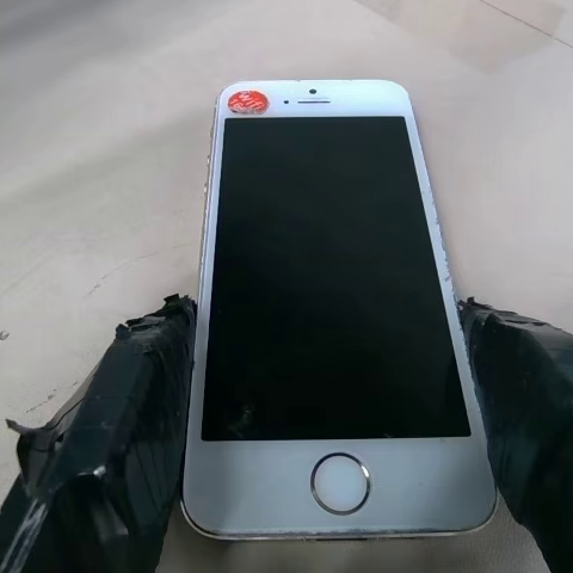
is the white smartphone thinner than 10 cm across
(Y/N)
Y
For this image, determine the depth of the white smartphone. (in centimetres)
10.6 cm
